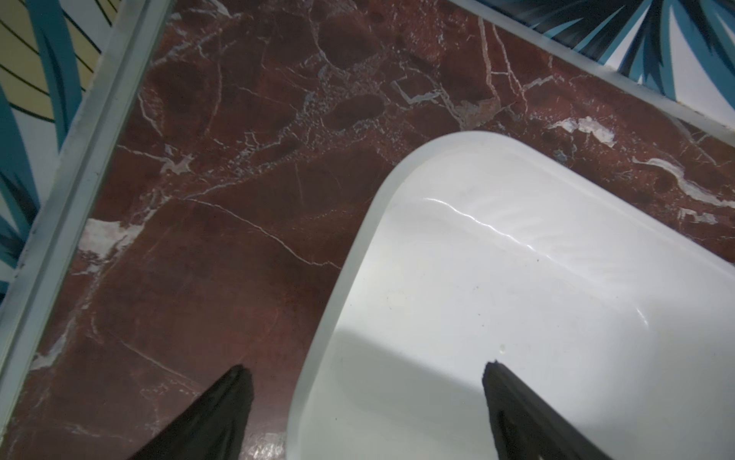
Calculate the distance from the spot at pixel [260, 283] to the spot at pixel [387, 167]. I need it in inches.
approximately 4.1 inches
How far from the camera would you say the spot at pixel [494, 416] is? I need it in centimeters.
approximately 8.8 centimeters
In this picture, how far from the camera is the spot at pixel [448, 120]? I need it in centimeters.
approximately 17.5 centimeters
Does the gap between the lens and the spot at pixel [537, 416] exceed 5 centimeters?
yes
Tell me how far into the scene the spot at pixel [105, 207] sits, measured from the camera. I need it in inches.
approximately 5.6 inches
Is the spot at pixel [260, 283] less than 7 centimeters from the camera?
no
